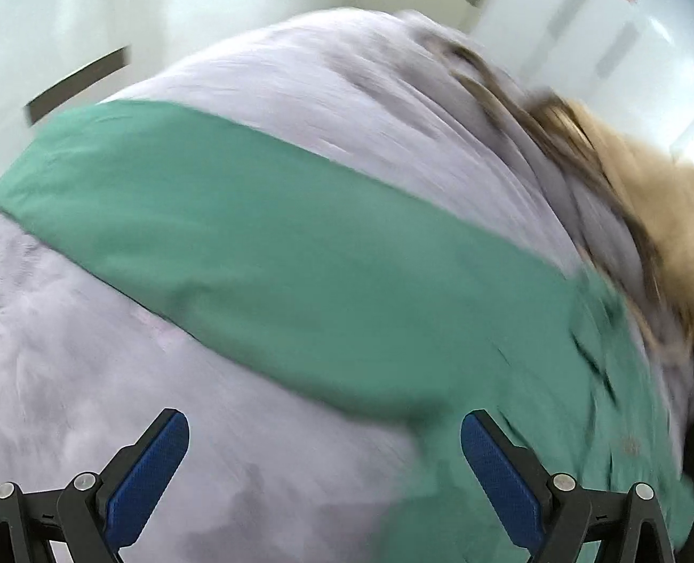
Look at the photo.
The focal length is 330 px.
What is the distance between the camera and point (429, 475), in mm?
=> Roughly 196 mm.
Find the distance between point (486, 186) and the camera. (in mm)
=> 427 mm.
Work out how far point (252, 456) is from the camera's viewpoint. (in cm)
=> 16.9 cm from the camera.
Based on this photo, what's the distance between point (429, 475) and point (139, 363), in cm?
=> Roughly 20.5 cm.
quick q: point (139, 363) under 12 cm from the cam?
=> Nope.
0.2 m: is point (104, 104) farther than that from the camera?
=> Yep.
